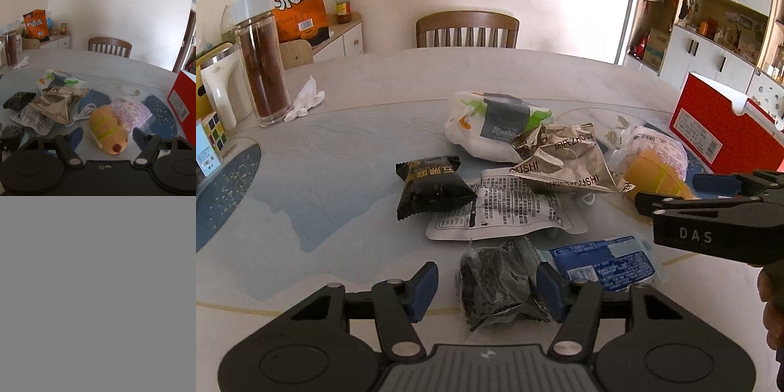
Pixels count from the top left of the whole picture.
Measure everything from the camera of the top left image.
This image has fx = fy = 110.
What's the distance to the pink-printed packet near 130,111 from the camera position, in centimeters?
19.1 cm.
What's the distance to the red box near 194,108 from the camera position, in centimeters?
20.6 cm.
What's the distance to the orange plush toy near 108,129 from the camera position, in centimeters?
15.4 cm.
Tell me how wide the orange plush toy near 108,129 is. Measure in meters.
0.050 m.
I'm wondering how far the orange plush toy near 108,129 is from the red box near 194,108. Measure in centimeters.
20.7 cm.
